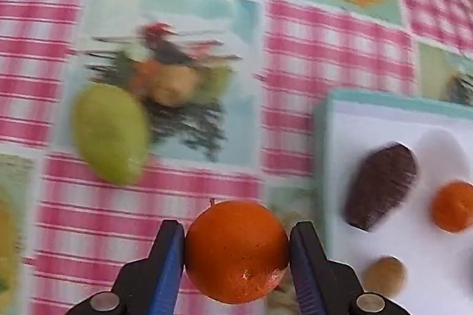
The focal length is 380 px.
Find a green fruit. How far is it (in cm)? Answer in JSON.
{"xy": [111, 136], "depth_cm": 17.1}
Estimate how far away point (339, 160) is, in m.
0.229
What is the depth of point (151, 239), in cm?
19.2
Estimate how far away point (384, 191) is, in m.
0.202
